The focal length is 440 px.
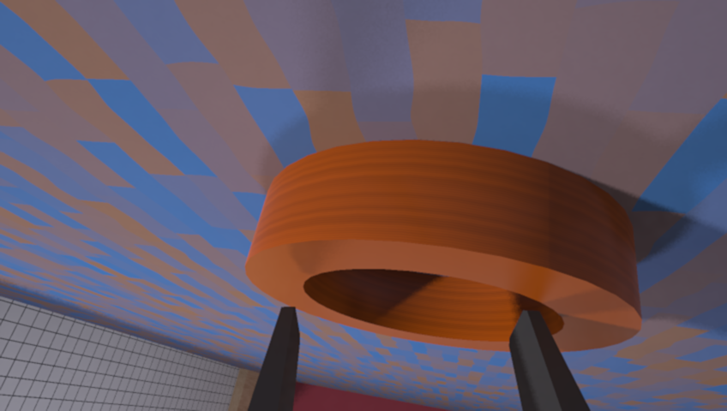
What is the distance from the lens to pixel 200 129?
10.6cm

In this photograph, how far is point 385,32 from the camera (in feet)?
0.228

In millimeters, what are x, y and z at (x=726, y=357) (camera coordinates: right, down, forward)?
(175, 73, 209)

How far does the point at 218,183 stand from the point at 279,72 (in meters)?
0.061

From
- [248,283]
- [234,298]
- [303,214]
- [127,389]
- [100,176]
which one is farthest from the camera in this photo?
[127,389]

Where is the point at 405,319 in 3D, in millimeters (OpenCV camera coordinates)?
(16, 44, 168)

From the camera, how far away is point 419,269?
0.317 feet

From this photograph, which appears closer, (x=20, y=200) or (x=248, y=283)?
(x=20, y=200)

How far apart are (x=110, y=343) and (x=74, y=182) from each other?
29.23 inches

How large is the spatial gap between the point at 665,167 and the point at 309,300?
0.346 feet

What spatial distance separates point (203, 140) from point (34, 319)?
69.5cm

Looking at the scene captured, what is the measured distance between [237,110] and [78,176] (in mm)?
87

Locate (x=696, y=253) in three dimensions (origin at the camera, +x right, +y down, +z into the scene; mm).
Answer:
(91, 13, 118)

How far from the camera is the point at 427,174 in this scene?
0.090m

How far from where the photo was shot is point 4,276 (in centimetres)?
39.7

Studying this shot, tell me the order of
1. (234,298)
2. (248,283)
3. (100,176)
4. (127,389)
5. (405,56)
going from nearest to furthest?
(405,56) → (100,176) → (248,283) → (234,298) → (127,389)

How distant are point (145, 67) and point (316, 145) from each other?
0.039 meters

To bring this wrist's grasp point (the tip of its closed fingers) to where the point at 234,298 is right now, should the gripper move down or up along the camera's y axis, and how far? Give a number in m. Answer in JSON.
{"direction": "down", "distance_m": 0.032}

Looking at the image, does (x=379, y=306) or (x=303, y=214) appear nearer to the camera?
(x=303, y=214)

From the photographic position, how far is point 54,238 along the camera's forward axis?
0.234m

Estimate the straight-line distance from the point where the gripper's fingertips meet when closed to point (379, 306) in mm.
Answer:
54

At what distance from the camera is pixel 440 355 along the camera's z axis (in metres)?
0.364

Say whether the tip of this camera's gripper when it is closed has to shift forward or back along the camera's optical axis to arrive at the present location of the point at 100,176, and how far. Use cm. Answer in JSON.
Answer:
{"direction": "forward", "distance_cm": 3.0}

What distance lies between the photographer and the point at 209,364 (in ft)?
3.527

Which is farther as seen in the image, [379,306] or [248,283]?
[248,283]

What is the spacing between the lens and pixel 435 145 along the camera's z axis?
93mm

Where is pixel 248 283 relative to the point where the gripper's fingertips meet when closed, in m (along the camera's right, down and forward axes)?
(-0.078, 0.014, 0.135)
